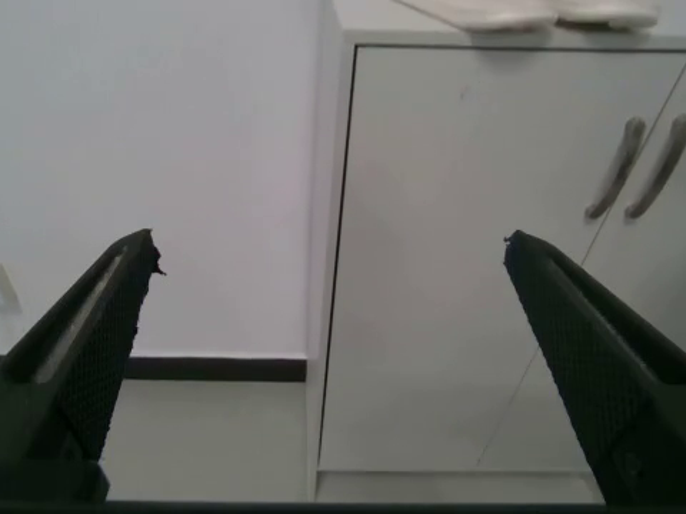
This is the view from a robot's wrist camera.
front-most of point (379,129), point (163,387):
Point (379,129)
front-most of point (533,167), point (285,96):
Point (533,167)
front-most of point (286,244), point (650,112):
Point (650,112)
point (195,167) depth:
0.47 meters
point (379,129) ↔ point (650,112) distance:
0.16 meters
